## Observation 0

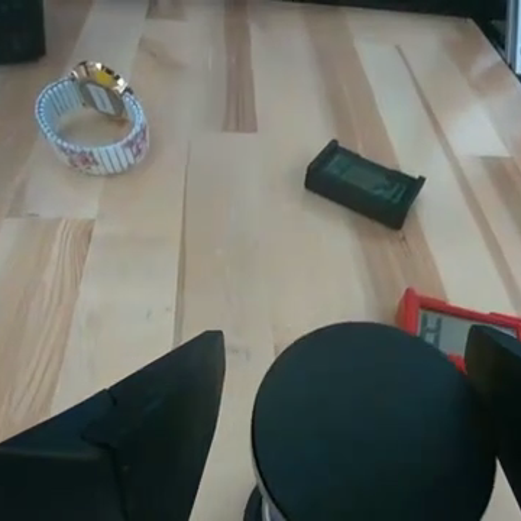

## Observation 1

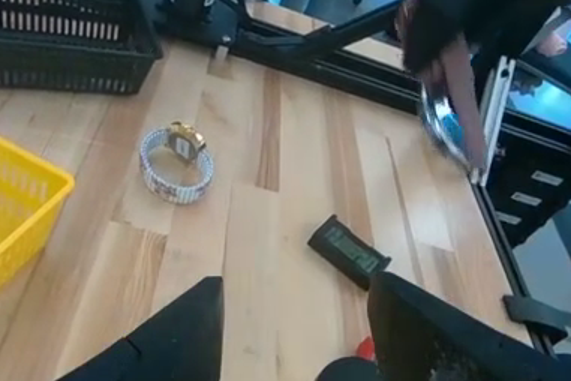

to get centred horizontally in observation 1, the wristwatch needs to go right.
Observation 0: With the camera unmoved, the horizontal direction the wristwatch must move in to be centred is right.
